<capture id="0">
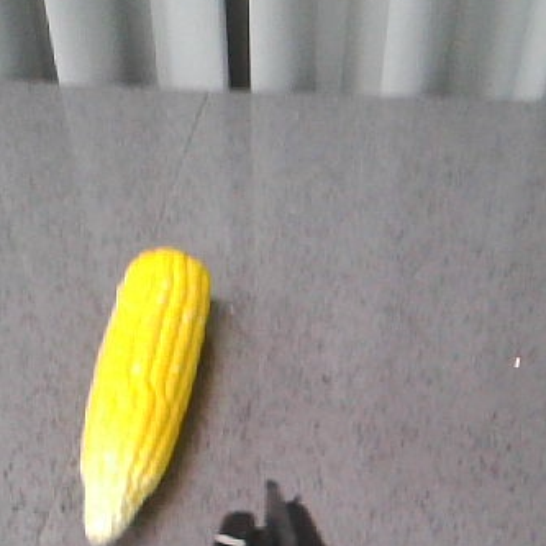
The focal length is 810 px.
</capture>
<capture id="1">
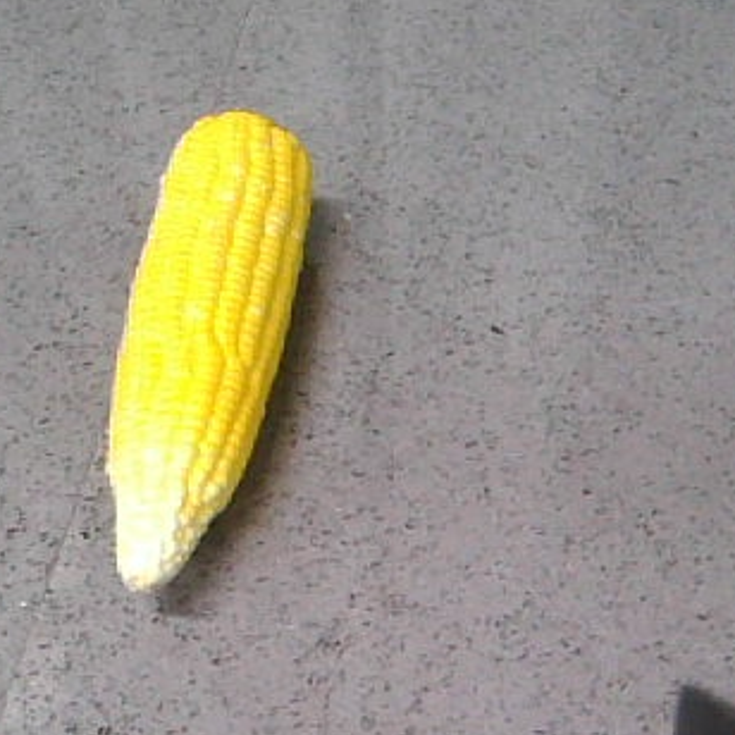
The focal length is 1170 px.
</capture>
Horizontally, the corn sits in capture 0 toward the left.
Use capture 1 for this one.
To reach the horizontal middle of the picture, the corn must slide right.
